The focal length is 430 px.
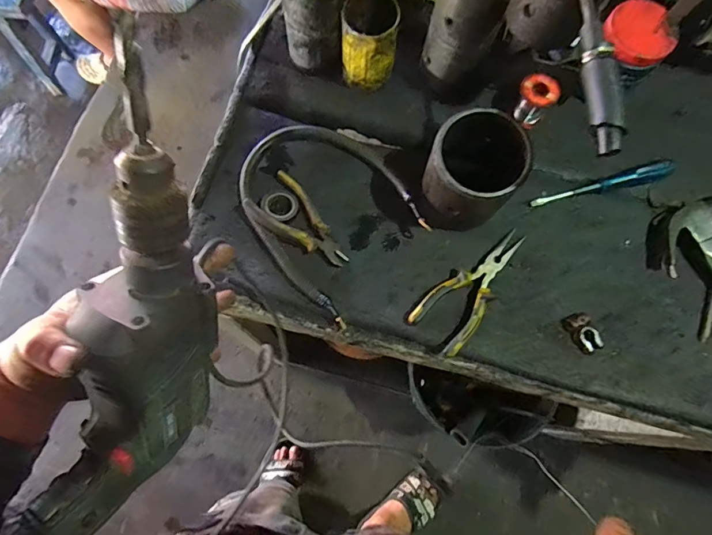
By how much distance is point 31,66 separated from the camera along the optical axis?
1498mm

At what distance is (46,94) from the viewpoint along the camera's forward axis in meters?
1.617

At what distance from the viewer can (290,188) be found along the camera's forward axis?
597 mm

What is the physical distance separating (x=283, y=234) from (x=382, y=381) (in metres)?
0.749

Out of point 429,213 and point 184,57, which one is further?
point 184,57

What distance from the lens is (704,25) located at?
566mm

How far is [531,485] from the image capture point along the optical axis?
1.158 metres

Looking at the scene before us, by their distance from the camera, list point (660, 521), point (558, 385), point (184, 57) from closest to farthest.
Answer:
1. point (558, 385)
2. point (660, 521)
3. point (184, 57)

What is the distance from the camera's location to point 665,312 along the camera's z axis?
55.6cm

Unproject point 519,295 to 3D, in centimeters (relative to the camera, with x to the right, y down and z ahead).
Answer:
(21.8, 3.7, 57.7)

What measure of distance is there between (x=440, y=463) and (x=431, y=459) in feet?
0.080

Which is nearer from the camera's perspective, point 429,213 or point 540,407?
point 429,213

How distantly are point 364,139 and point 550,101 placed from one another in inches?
9.98

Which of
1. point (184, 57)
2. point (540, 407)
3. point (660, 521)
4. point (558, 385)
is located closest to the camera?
point (558, 385)

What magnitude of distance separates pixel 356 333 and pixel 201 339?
29.5 centimetres

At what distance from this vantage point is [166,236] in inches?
10.59

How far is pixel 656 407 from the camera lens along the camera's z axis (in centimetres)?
53.4

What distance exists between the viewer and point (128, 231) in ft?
0.850

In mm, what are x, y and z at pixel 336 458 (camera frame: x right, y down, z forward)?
(-55, 529, 1204)

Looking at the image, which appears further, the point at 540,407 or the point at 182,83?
the point at 182,83

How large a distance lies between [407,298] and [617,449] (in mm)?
1021

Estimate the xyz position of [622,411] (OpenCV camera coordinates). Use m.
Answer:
(0.346, 0.187, 0.564)

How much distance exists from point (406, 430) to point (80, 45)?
1.788 metres
